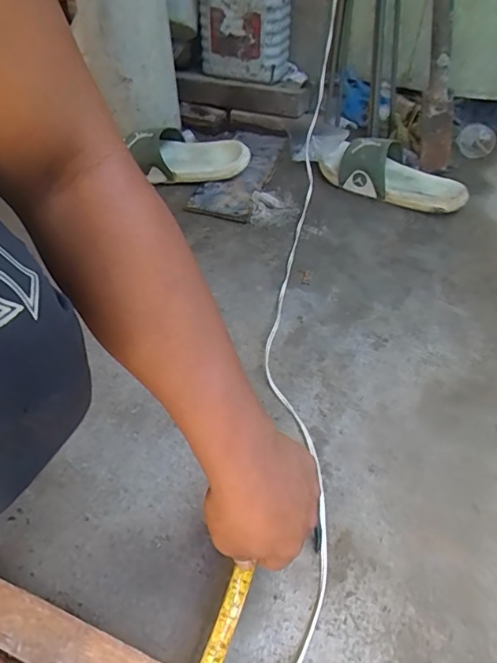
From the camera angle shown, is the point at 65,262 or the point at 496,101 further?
the point at 496,101

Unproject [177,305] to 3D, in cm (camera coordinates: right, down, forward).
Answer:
(-4.6, -1.6, 30.7)

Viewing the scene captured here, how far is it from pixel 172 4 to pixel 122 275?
90.3 cm

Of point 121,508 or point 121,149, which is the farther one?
point 121,508

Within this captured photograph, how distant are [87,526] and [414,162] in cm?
87.0

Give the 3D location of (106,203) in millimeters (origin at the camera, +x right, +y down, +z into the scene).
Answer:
(-84, -75, 282)

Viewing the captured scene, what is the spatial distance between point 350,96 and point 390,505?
3.219 feet

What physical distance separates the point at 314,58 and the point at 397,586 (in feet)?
3.265

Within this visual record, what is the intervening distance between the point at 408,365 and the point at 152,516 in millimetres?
369

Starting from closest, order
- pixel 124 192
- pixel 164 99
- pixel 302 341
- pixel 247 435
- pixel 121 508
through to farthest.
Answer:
pixel 124 192 < pixel 247 435 < pixel 121 508 < pixel 302 341 < pixel 164 99

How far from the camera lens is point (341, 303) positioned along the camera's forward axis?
0.705 m

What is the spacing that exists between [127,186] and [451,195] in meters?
0.709

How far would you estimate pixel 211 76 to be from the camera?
1.029 meters

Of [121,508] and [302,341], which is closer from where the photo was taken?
[121,508]

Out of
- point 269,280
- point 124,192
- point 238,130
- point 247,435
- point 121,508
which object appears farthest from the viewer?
point 238,130

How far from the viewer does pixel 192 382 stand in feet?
1.021

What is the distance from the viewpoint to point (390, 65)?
3.396 feet

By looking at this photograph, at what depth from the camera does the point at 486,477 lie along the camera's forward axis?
53.2 centimetres

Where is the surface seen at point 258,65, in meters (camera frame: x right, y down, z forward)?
(0.020, -0.549, 0.989)

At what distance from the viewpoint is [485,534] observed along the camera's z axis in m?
0.497

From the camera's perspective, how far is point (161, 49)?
35.13 inches

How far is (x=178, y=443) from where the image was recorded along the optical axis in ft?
1.812

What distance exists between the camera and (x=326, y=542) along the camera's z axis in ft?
1.574
